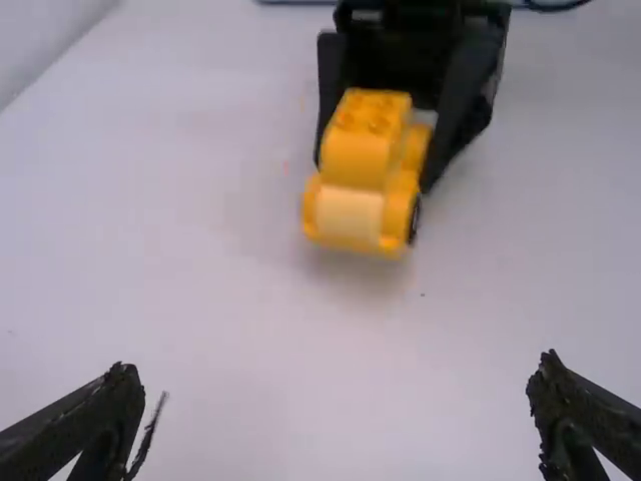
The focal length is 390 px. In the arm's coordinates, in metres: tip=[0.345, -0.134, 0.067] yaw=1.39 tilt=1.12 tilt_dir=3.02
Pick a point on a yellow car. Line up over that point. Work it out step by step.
Yellow car: pixel (362, 199)
Spot straight below the gripper: (359, 461)
Error right in the picture ≈ 0.011 m
Error up in the picture ≈ 0.099 m
Picture right, in the arm's axes = (cos(yaw), sin(yaw)) = (cos(1.39), sin(1.39)) = (0.180, 0.984)
Picture up, in the arm's axes = (-sin(yaw), cos(yaw)) = (-0.984, 0.180)
Move = error right · picture right + error up · picture up = 0.011 · (0.180, 0.984) + 0.099 · (-0.984, 0.180) = (-0.095, 0.029) m
Target = tip + move = (0.345, -0.134) + (-0.095, 0.029) = (0.250, -0.105) m
Distance to move = √((-0.095)² + 0.029²) = 0.099 m
Lined up before the move (within 0.02 m)? 0.099 ≥ 0.02, so no
